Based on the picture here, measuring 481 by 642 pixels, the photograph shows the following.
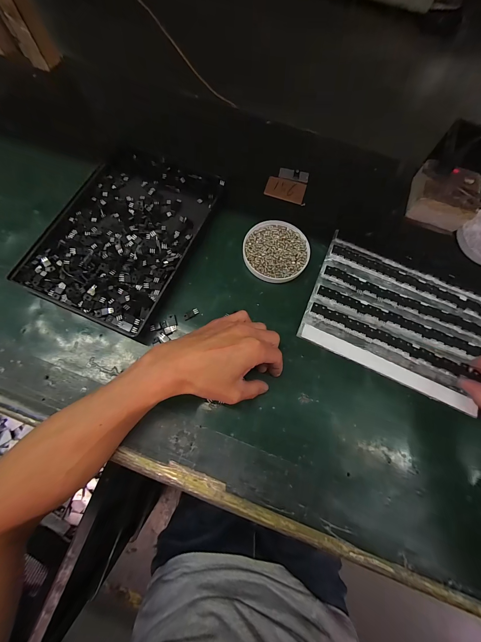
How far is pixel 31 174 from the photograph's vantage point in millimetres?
420

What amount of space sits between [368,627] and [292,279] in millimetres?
1389

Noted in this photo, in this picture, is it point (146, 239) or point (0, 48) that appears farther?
point (0, 48)

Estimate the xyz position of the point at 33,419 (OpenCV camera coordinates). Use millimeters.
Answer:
(-248, 118, 302)

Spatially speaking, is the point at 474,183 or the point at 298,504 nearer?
the point at 298,504

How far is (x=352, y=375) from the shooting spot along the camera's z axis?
33.2cm

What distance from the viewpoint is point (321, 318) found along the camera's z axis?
1.140 ft

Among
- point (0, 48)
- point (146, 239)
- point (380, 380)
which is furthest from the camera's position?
point (0, 48)

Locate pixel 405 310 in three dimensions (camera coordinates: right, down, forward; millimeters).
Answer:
(233, -15, 355)

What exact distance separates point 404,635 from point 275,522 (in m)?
1.243

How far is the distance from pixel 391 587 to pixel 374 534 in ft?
3.730

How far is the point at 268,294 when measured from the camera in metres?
0.365

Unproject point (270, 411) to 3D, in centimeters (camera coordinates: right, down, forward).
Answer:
(3.8, 11.3, 31.5)

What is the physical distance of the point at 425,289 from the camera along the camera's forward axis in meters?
0.364

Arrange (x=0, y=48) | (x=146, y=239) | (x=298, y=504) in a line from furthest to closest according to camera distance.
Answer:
1. (x=0, y=48)
2. (x=146, y=239)
3. (x=298, y=504)

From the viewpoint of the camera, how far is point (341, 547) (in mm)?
275

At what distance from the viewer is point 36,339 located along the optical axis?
13.06 inches

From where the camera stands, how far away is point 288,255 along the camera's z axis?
37.3 centimetres

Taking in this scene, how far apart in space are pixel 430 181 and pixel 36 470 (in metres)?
0.629

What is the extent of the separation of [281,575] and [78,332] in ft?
1.525

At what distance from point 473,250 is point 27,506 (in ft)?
2.133

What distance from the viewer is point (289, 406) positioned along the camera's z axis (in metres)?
0.318

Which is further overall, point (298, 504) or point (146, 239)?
point (146, 239)
